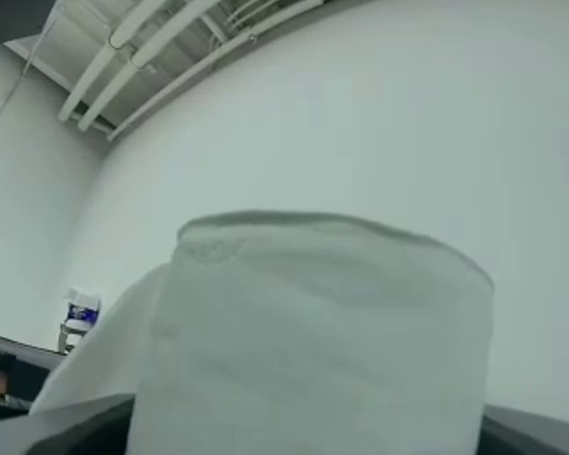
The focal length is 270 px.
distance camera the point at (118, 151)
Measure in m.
2.05 meters.
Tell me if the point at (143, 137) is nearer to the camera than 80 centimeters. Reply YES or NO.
NO.
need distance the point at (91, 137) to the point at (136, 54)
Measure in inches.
45 inches.
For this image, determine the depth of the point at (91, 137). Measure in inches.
89 inches.
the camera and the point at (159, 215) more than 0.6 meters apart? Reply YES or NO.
YES.
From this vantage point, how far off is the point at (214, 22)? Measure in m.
1.37 meters.
